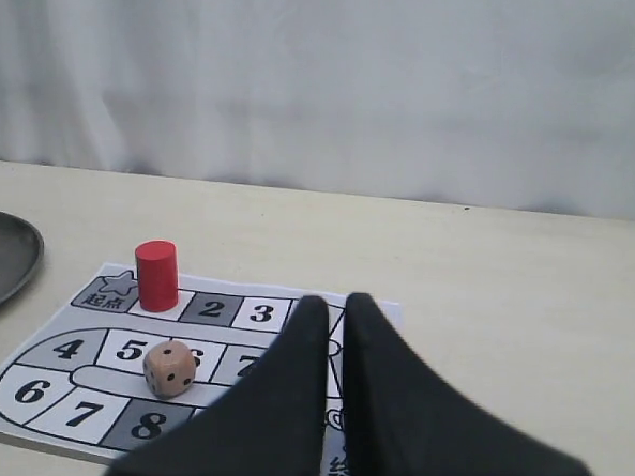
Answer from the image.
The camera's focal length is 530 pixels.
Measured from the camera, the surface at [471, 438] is 6.3 cm away.
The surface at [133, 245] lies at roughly 57.1 cm from the camera.
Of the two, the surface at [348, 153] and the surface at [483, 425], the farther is the surface at [348, 153].
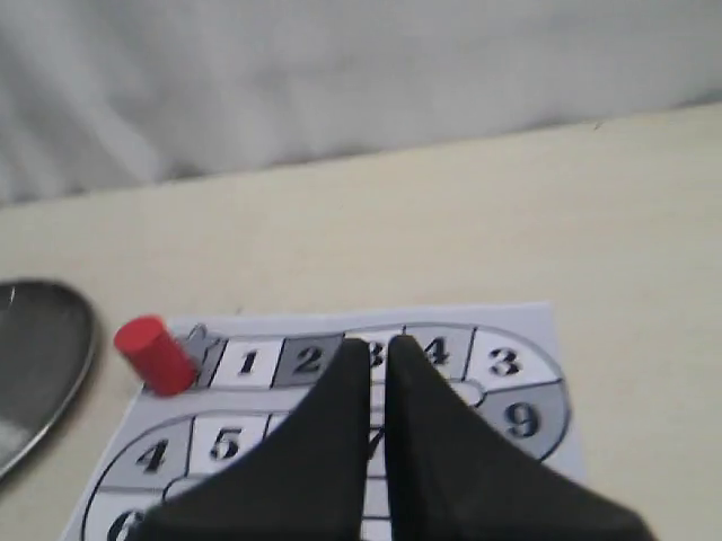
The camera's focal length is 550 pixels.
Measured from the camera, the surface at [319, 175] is 60.7 cm away.
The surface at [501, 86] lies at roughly 56.9 cm from the camera.
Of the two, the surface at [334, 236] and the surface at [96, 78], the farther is the surface at [96, 78].
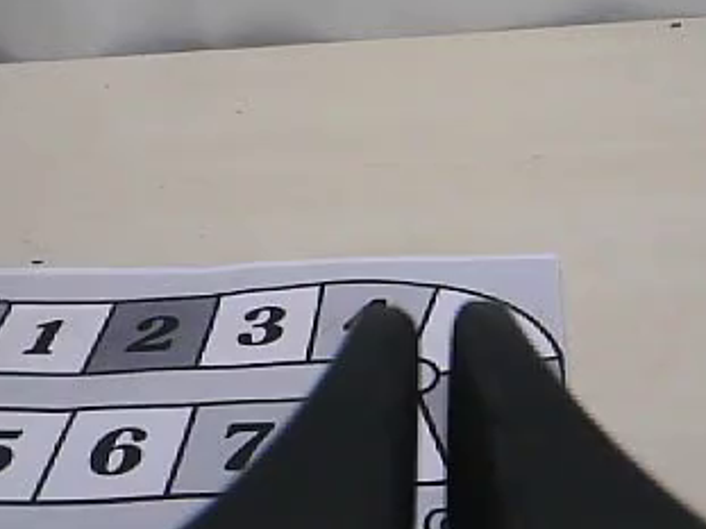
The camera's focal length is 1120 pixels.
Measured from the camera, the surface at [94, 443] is 42.9 cm away.
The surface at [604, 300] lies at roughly 46.4 cm from the camera.
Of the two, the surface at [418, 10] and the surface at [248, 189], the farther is the surface at [418, 10].
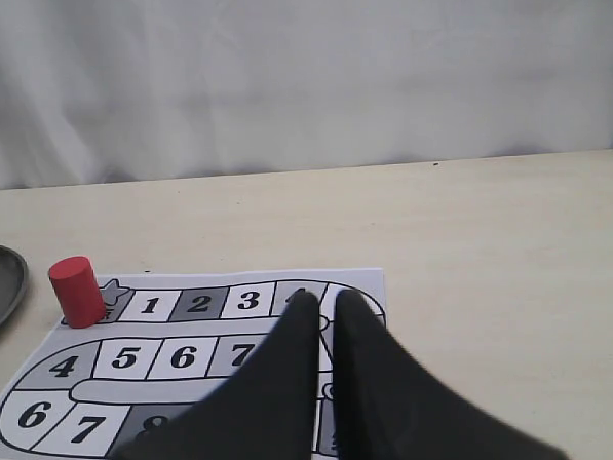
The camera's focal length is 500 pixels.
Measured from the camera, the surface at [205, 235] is 57.6 cm away.
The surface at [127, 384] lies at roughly 39.4 cm from the camera.
